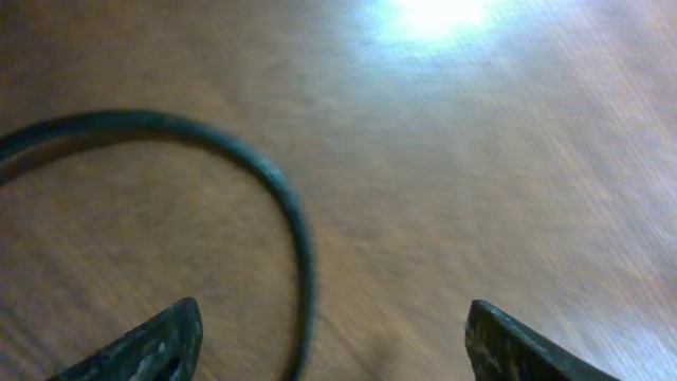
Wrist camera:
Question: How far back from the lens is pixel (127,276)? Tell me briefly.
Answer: Roughly 0.117 metres from the viewpoint.

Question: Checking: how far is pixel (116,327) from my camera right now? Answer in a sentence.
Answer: I'd say 0.118 metres.

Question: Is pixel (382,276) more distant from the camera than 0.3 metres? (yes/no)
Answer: No

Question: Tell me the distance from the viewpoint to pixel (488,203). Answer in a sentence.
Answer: Its depth is about 0.131 metres.

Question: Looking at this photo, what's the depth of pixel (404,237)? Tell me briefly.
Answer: Around 0.128 metres.

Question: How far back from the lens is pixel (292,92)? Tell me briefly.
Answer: Close to 0.121 metres.

